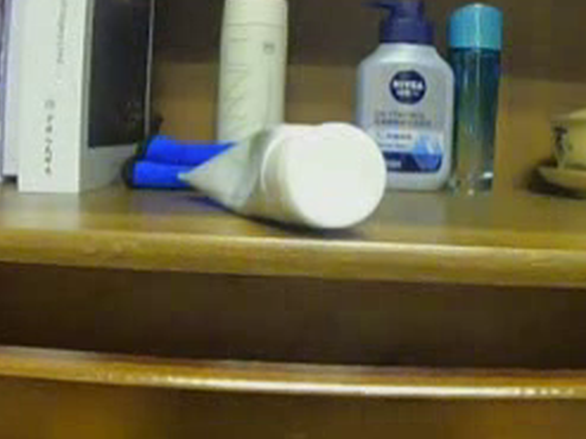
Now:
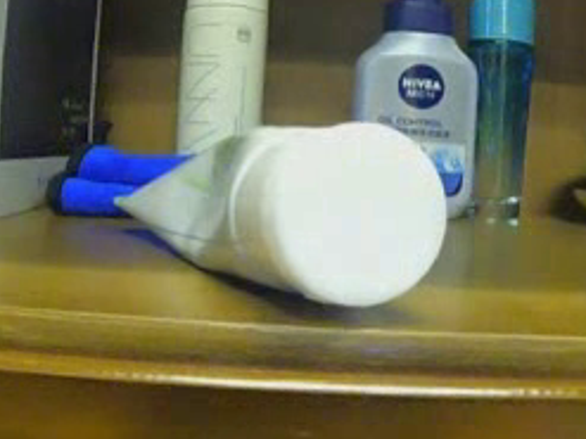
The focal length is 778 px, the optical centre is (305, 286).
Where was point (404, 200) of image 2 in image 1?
[361, 166]
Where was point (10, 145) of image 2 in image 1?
[95, 137]
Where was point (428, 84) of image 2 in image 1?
[413, 85]
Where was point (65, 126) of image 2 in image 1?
[130, 121]
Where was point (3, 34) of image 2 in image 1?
[90, 53]
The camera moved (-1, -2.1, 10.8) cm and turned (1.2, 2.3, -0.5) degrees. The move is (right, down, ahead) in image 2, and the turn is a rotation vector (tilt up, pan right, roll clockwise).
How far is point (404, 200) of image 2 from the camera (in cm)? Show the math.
Match in image 1: (361, 166)
Lens distortion: too large to triangulate
Depth by eye ≈ 14.4 cm
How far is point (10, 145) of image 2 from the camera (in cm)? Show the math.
Match in image 1: (95, 137)
Lens distortion: too large to triangulate
Depth by eye ≈ 29.1 cm
